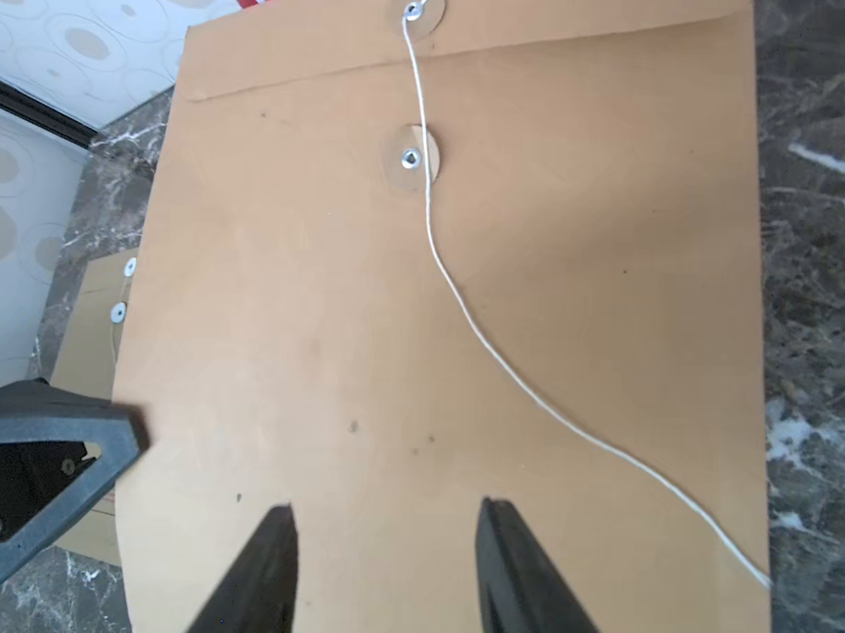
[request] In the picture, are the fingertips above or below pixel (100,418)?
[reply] Below
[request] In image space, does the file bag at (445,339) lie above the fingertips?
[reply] Yes
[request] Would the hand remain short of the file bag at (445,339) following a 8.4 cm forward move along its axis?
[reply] No
